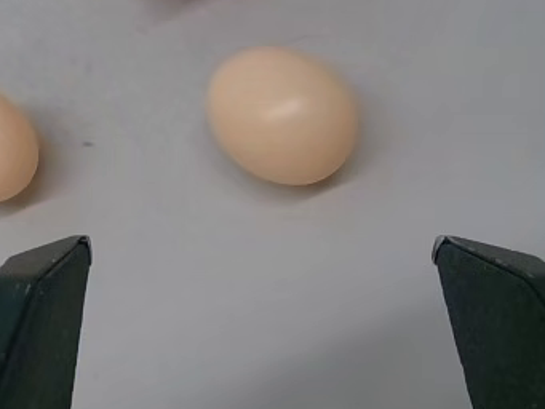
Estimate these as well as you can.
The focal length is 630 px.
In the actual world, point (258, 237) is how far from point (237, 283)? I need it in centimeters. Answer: Around 1.6 centimeters.
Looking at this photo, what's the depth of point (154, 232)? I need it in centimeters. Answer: It's about 19.9 centimeters away.
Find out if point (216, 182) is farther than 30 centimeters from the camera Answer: No
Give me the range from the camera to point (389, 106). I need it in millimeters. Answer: About 208 millimeters.
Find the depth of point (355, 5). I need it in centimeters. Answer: Somewhere near 22.8 centimeters.
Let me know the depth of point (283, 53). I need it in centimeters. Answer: 18.8 centimeters or so.
